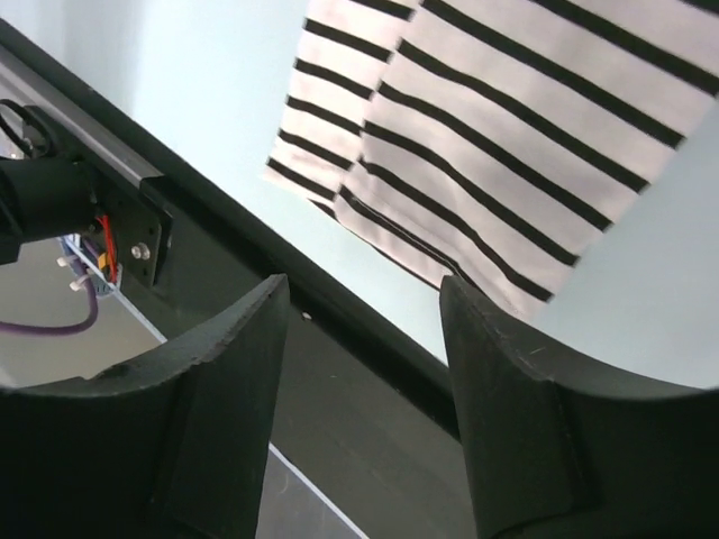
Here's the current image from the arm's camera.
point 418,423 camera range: 25.7 centimeters
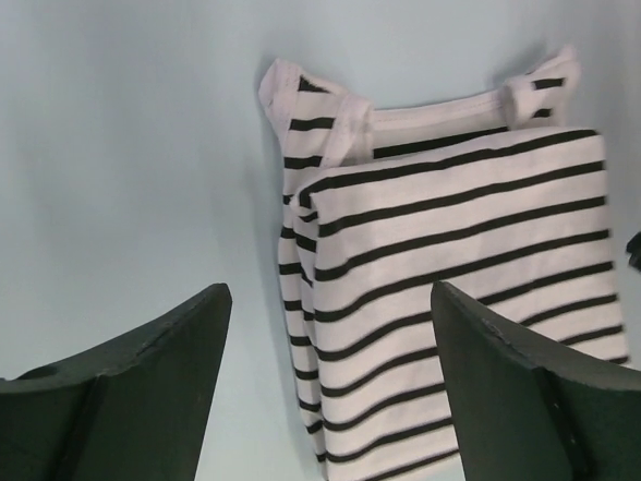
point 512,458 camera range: 8.0 centimeters
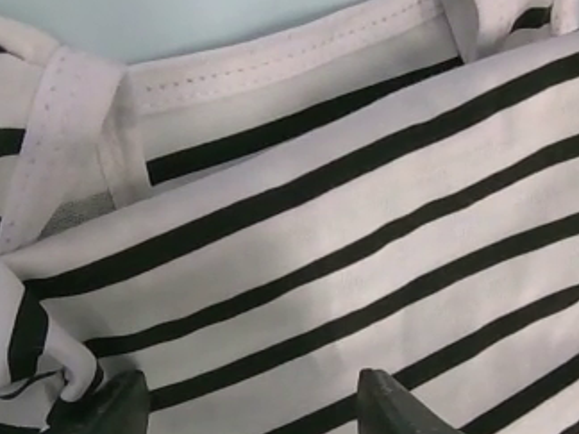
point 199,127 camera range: 15.1 centimeters
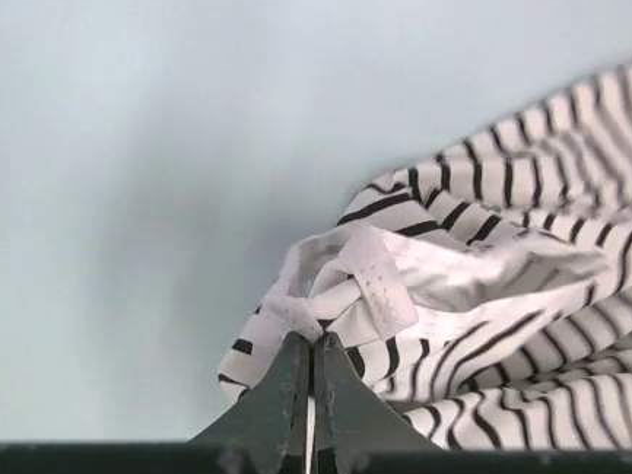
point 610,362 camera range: 32.1 centimeters
